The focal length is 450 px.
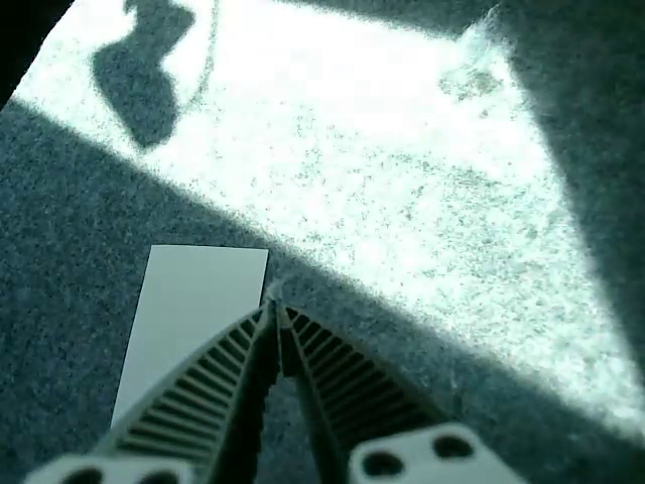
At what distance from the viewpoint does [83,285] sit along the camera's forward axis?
0.24 m

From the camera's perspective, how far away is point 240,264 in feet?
0.70

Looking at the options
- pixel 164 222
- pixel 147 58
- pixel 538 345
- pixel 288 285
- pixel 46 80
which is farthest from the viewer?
pixel 46 80

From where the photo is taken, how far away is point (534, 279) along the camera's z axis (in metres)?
0.17

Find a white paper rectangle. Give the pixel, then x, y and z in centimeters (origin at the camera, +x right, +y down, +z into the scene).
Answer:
[192,314], at (-5.9, 3.4, 21.3)

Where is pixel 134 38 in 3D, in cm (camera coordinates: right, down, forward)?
(-11.6, -12.7, 28.5)

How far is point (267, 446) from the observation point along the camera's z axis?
0.609ft

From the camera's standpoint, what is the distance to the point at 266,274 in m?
0.21

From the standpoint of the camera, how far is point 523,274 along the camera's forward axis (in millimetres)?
172

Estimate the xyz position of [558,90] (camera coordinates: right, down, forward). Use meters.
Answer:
(0.098, -0.063, 0.188)

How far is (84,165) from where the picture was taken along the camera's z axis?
26.9 centimetres

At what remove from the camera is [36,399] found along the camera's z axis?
9.02 inches

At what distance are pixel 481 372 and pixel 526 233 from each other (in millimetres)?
56

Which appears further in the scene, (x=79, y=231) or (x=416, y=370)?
(x=79, y=231)

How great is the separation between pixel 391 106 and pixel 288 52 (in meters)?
0.07

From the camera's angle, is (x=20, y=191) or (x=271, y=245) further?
(x=20, y=191)

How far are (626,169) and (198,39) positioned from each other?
227mm

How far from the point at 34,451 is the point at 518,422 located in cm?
21.9
